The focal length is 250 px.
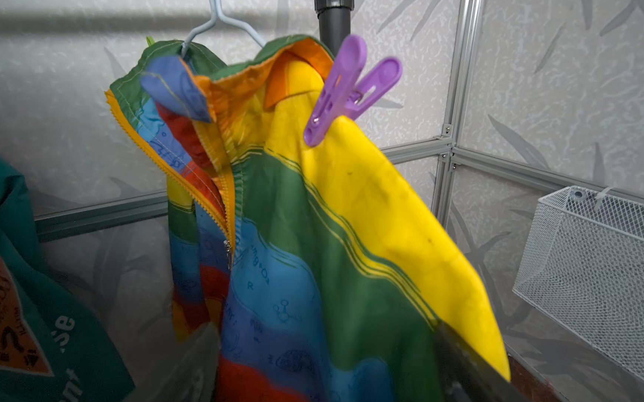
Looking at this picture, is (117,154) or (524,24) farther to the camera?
(524,24)

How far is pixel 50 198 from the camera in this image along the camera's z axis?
38.1 centimetres

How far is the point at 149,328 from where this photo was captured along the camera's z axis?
1.700 feet

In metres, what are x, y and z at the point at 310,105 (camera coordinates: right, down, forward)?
(-0.005, -0.042, 0.119)

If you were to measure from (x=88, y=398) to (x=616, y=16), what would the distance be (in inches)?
30.65

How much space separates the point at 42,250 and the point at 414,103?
2.364 ft

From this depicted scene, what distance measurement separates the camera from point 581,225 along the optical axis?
0.41 metres

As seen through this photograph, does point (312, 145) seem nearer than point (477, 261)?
Yes

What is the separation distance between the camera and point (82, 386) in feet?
0.81

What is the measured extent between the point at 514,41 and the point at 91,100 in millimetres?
715

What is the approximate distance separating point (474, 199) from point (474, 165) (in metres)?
0.10

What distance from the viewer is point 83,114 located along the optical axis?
14.15 inches

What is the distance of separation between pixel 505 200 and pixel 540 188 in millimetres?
95

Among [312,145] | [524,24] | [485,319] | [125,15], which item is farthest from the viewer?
[524,24]

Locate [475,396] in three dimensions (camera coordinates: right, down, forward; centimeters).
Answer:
(4.3, 5.1, 7.0)

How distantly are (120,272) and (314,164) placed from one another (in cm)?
50.9

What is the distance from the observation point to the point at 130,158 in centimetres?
40.1

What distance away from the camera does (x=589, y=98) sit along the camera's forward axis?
387 millimetres

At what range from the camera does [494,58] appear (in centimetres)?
50.2

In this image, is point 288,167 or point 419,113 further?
point 419,113

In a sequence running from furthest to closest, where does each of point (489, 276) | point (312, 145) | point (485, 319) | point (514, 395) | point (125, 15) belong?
point (489, 276) → point (125, 15) → point (312, 145) → point (485, 319) → point (514, 395)

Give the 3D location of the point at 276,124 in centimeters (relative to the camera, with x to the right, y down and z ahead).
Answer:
(-2.3, -3.7, 12.7)

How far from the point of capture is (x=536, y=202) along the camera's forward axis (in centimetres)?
48.9
